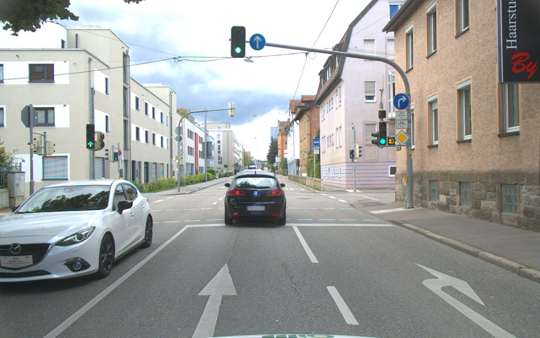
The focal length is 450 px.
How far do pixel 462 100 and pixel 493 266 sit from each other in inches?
292

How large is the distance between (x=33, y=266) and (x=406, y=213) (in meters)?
11.7

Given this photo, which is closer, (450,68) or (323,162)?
(450,68)

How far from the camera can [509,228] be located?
412 inches

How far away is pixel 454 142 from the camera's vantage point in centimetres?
1394

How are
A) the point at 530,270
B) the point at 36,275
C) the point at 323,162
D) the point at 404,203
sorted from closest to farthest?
the point at 36,275
the point at 530,270
the point at 404,203
the point at 323,162

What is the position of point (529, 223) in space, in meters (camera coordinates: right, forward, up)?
(5.66, 10.07, -1.20)

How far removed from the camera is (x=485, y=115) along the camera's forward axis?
12.0m

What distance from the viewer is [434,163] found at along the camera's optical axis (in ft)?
51.2

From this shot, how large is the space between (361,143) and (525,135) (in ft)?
71.1

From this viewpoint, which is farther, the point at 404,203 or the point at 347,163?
the point at 347,163

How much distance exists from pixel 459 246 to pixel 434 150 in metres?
7.04

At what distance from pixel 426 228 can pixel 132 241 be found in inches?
279

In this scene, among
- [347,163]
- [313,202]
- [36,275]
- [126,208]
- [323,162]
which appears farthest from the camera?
[323,162]

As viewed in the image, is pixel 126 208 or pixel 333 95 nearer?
pixel 126 208

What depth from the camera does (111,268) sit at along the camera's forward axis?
7040 mm

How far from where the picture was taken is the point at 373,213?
1607 centimetres

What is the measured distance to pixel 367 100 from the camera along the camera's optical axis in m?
32.0

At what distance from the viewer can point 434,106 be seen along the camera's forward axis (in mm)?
15958

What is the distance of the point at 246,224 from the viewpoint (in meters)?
12.6

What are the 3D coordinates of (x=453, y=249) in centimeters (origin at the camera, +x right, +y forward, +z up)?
(353, 896, -155)

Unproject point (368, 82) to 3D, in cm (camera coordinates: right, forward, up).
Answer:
(665, 3205, 565)

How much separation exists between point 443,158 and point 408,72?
4628mm
